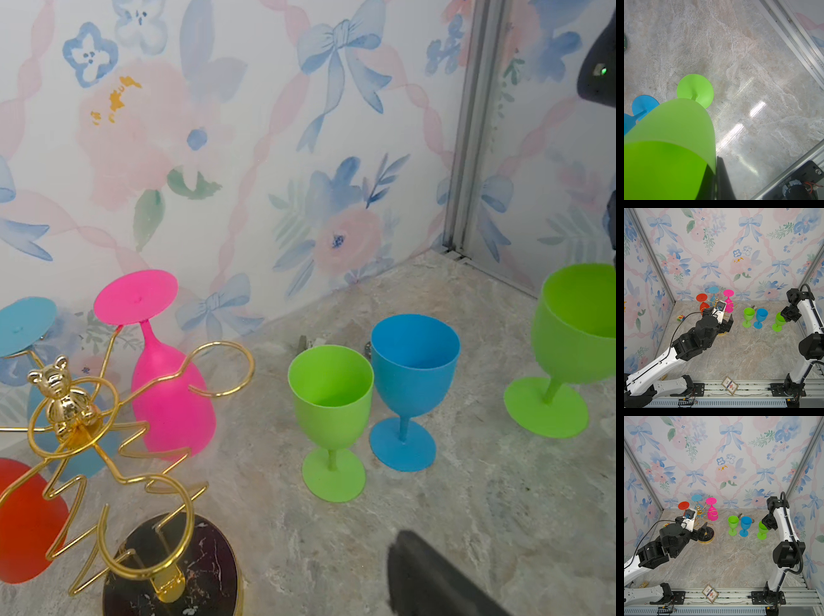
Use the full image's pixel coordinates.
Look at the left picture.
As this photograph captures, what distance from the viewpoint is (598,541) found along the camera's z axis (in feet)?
1.71

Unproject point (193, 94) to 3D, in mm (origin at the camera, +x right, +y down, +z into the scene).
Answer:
(-154, -267, 550)

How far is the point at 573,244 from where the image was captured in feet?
2.68

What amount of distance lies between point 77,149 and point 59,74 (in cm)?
8.3

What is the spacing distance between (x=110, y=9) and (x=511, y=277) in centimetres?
79.4

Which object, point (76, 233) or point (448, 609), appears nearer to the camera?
point (448, 609)

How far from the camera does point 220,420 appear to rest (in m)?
0.62

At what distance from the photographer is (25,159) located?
454 millimetres

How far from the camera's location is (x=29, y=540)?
30.2 cm

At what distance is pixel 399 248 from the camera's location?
91.9 centimetres

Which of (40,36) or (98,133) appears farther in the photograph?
(98,133)

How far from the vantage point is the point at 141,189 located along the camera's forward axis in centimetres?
56.0

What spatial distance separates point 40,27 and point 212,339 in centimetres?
50.1

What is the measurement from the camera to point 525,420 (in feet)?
2.05

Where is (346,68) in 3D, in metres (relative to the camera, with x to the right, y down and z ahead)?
(0.046, -0.329, 0.670)

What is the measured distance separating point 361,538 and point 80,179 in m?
0.53

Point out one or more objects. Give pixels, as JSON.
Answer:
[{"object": "red wine glass", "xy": [5, 513]}, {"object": "gold wire wine glass rack", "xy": [61, 398]}, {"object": "green wine glass", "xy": [582, 328]}]

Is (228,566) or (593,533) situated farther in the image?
(593,533)
